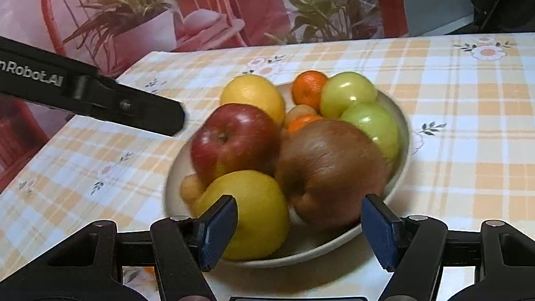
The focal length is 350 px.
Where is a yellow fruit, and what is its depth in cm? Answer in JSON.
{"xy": [263, 226], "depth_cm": 18.3}
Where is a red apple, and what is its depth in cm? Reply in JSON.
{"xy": [239, 137], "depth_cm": 23.3}
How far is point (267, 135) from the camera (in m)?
0.239
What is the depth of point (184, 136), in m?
0.370
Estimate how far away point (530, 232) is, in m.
0.167
